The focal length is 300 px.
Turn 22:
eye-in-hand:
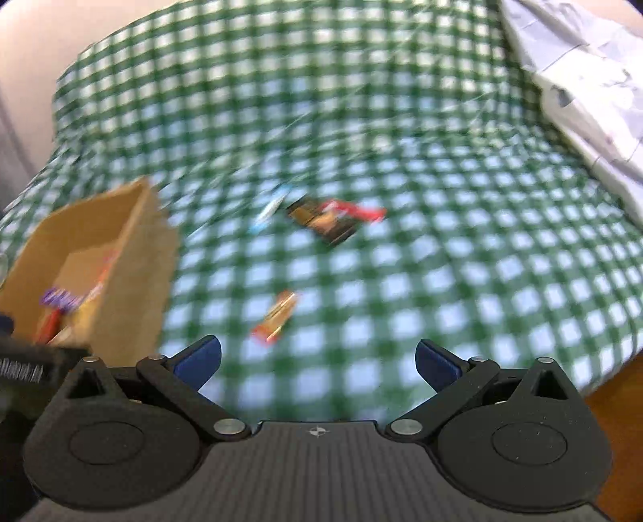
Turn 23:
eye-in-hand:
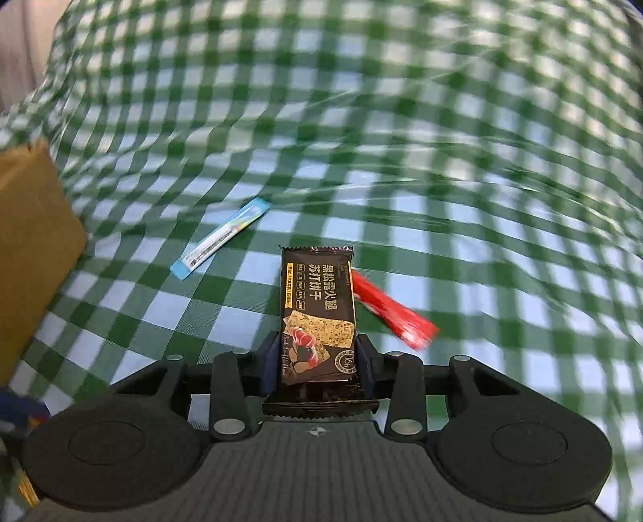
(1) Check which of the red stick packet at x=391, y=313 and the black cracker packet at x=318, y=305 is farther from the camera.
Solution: red stick packet
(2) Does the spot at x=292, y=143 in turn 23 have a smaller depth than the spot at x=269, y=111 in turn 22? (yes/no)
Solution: Yes
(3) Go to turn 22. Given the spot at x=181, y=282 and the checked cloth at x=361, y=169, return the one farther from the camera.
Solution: checked cloth at x=361, y=169
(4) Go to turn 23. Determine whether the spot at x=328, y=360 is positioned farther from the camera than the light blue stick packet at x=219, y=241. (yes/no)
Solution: No
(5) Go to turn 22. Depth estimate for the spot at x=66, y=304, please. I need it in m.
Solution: 0.356
